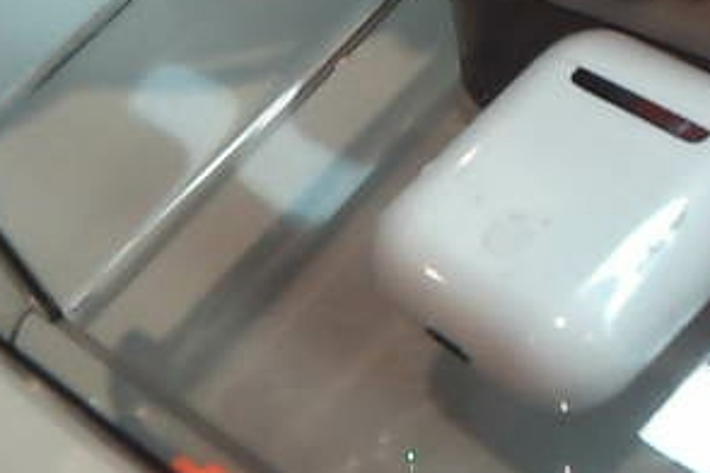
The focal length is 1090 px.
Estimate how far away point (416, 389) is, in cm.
22.6
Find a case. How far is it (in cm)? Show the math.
Pixel: (590, 213)
Edge pixels: (486, 110), (700, 309)
Apparent size = sqrt((700 - 486)^2 + (309 - 110)^2) = 292 px
Physical size: about 4.1 cm
Distance from the camera = focal length * physical size / apparent size = 1090 * 4.1 / 292 = 15.3 cm
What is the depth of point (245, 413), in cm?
23.1
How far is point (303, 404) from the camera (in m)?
0.23
